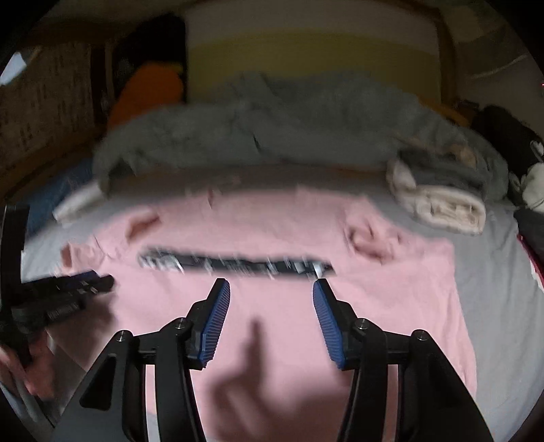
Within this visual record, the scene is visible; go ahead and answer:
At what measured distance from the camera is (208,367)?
0.130 m

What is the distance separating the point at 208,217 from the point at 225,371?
0.232 m

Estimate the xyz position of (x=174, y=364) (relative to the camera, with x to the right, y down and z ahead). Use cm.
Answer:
(-3.2, 4.5, 5.3)

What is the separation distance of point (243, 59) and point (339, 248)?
40.55 inches

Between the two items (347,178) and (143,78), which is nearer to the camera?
(347,178)

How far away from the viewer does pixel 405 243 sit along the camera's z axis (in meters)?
0.213

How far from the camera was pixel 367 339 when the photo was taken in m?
0.066

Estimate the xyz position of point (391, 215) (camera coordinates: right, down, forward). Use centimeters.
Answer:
(18.6, -2.2, 28.5)

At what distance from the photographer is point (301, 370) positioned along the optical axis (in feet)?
0.411

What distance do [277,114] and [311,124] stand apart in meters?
0.107

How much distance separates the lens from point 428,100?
0.749m

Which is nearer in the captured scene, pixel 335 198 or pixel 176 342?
pixel 176 342

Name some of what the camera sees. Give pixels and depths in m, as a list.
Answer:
- rumpled grey blanket (272, 136): 0.496 m
- orange cushion (146, 92): 0.705 m

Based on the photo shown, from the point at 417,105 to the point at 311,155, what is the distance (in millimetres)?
451

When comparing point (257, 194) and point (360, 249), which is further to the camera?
point (257, 194)

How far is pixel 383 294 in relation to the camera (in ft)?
0.512

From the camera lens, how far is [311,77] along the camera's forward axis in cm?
72.9

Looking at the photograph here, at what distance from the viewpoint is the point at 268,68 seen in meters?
0.786
